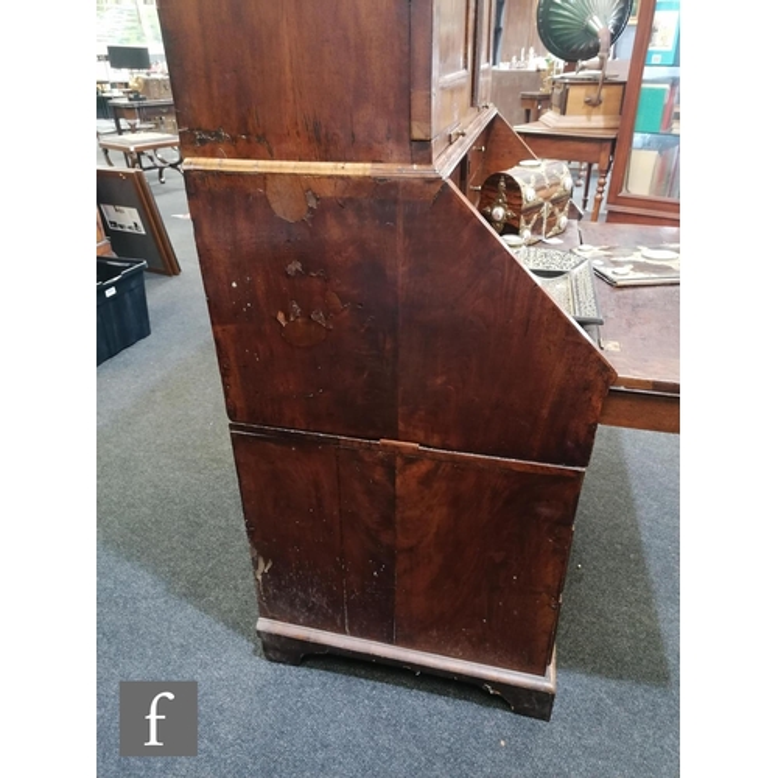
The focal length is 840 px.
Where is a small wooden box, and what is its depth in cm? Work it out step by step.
Pixel: (528, 199)
Edge pixels: (481, 210), (571, 189)
Size in pixels = sqrt((571 - 481)^2 + (210 - 189)^2) = 92 px
Physical size: about 20.9 cm
Depth = focal length * physical size / size in pixels = 840 * 20.9 / 92 = 190.8 cm
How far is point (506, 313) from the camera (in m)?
1.384
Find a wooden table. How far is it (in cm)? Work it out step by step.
Pixel: (640, 336)
Edge pixels: (626, 224), (649, 428)
Size in pixels = sqrt((649 - 626)^2 + (428 - 224)^2) = 205 px
Physical size: about 36.3 cm
Depth = focal length * physical size / size in pixels = 840 * 36.3 / 205 = 148.7 cm
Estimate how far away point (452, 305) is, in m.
1.397
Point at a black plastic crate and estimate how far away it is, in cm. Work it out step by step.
Pixel: (120, 305)
Edge pixels: (114, 355), (123, 259)
Size in pixels = sqrt((123 - 114)^2 + (355 - 259)^2) = 96 px
Physical size: about 36.3 cm
Depth = focal length * physical size / size in pixels = 840 * 36.3 / 96 = 317.6 cm
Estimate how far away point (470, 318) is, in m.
1.402
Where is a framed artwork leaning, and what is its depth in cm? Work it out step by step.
Pixel: (134, 218)
Edge pixels: (101, 165), (165, 274)
Size in pixels = sqrt((165 - 101)^2 + (274 - 165)^2) = 126 px
Physical size: about 56.3 cm
Depth = focal length * physical size / size in pixels = 840 * 56.3 / 126 = 375.3 cm
